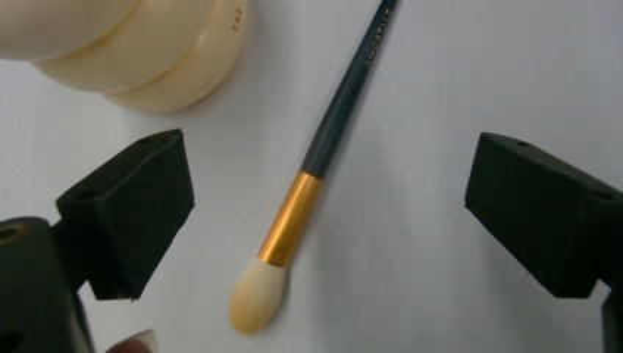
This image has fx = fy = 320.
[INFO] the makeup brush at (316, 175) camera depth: 15 centimeters
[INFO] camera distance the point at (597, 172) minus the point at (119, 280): 6 centimeters
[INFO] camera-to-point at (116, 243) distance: 6 centimeters
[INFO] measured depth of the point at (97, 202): 6 centimeters
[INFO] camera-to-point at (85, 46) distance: 12 centimeters
